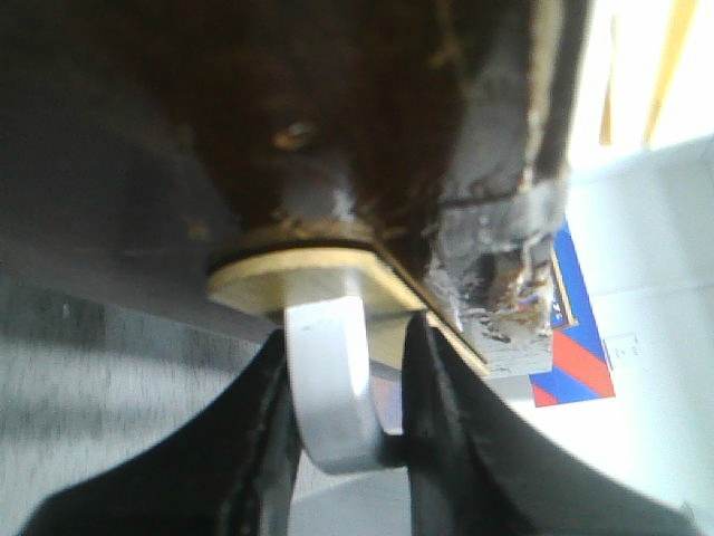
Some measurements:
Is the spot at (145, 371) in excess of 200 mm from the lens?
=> Yep
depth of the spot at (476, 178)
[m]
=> About 0.084 m.
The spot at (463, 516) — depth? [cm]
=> I'd say 7.4 cm.
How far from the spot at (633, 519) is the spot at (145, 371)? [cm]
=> 26.5 cm
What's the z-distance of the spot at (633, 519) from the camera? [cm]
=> I'd estimate 5.6 cm.
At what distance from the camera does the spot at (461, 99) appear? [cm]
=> That's 6.5 cm.
